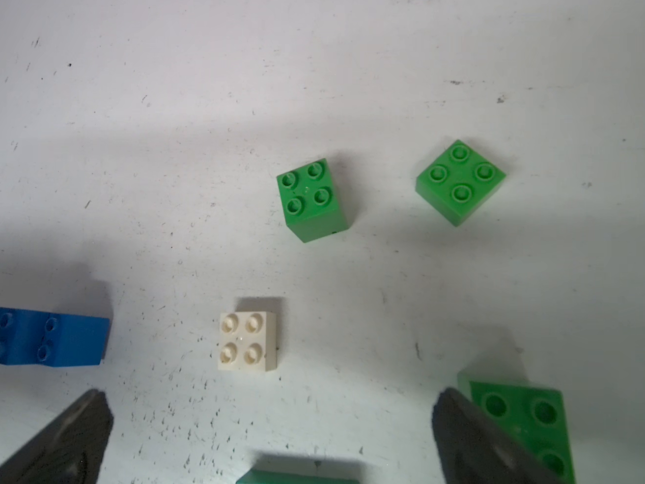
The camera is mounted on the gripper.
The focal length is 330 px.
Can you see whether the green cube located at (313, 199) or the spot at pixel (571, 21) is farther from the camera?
spot at pixel (571, 21)

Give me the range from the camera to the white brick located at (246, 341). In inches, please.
7.8

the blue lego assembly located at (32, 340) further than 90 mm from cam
Yes

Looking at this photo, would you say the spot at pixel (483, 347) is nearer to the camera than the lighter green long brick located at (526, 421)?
No

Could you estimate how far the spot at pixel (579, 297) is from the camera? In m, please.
0.191

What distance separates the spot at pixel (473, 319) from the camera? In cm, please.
19.7

